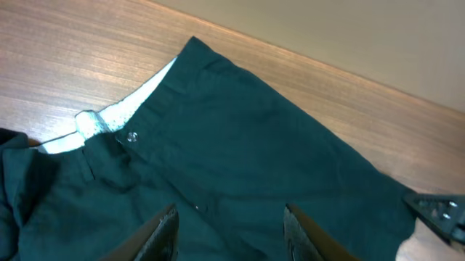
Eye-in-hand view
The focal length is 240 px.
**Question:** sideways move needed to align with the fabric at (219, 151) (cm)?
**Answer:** left 2.2

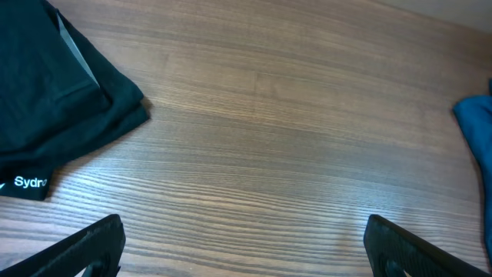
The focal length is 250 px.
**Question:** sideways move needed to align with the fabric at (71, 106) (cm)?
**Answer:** left 22.1

